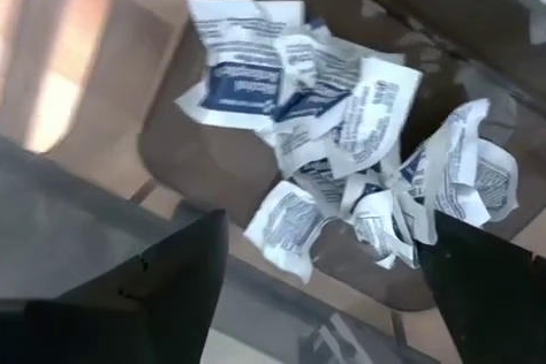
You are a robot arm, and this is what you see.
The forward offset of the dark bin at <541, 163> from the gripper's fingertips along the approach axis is 53mm.
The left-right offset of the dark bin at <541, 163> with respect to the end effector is 100mm to the right.
